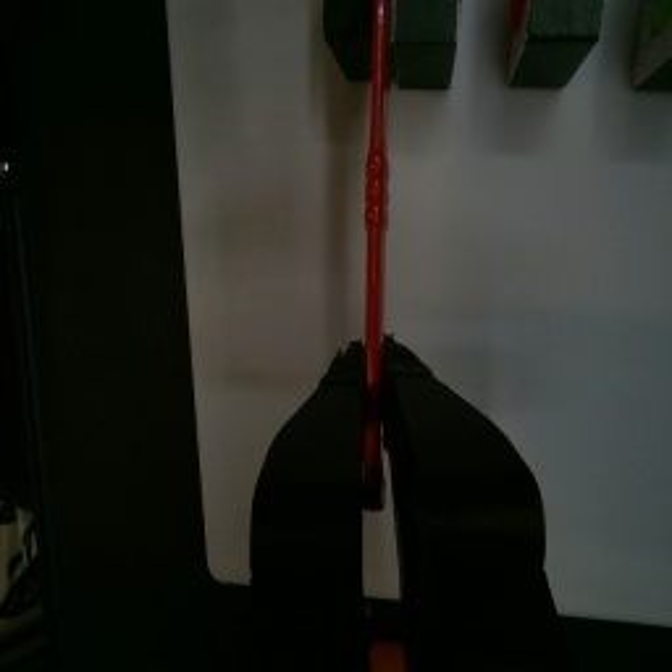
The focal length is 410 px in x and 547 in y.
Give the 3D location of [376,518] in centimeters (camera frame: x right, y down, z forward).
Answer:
(1.9, 6.4, 19.4)

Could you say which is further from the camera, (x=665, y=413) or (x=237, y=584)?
(x=237, y=584)

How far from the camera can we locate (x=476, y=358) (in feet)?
0.591

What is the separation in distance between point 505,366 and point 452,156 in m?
0.071

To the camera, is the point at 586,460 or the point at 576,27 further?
the point at 586,460

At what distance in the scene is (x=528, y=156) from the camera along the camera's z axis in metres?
0.169

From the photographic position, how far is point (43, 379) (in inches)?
9.31

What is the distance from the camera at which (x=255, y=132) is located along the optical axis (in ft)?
0.634

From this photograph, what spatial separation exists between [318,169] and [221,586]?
168mm

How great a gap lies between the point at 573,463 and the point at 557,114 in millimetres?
109

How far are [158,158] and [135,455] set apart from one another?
119 millimetres

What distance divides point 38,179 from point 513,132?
24.5cm

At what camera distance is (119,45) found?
207 mm

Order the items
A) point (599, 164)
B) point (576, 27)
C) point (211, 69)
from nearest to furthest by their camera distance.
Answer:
point (576, 27) → point (599, 164) → point (211, 69)

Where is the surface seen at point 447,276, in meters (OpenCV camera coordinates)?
(0.049, -0.020, 0.180)

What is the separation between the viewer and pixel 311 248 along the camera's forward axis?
0.192m

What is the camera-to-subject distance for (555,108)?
16.5 cm

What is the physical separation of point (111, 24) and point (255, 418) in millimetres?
167

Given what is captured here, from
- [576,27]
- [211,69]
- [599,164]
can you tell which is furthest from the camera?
[211,69]

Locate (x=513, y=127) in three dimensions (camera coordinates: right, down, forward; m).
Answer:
(0.073, -0.065, 0.169)

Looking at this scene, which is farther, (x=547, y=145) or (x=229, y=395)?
(x=229, y=395)

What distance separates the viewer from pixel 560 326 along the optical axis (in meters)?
0.172

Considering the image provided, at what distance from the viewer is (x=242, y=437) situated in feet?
0.680
